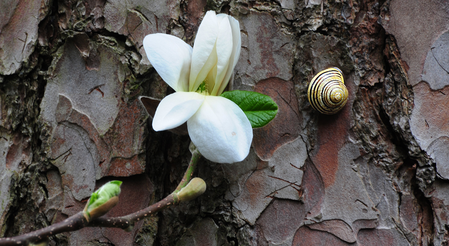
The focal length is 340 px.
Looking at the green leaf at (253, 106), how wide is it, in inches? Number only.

0.5

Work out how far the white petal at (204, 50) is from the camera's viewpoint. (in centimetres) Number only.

15.7

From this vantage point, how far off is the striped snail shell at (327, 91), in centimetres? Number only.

16.4

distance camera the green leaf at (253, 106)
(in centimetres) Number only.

16.4

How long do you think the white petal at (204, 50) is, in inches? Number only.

1.5

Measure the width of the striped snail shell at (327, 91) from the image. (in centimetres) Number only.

2.0

